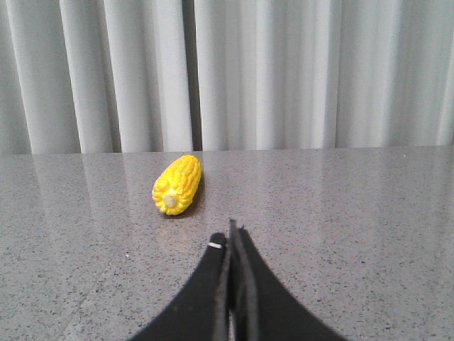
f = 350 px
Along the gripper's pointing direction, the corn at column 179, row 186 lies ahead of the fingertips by 28 cm.
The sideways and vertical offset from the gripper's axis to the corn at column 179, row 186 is 6 cm left and 10 cm down.
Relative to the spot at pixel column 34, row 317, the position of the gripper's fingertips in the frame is higher.
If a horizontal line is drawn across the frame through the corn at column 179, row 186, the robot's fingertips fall below it.
